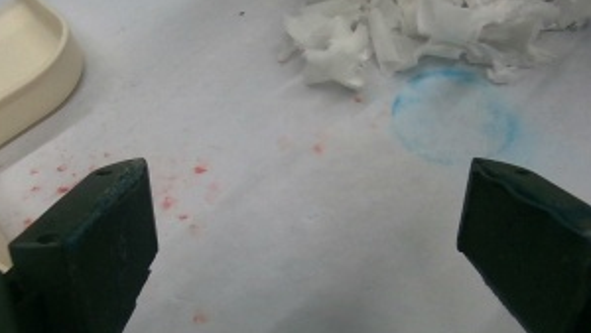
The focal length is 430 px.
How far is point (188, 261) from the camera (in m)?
0.145
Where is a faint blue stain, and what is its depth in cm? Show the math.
Position in the image: (456, 125)
Endpoints: (392, 130), (501, 102)
Size in the image = √((501 − 392)² + (130 − 102)²) = 113 px
Physical size ≈ 4.3 cm
Distance from the camera = focal length × physical size / size in the image = 430 × 4.3 / 113 = 16.4 cm
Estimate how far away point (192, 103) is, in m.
0.184
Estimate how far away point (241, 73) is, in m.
0.190
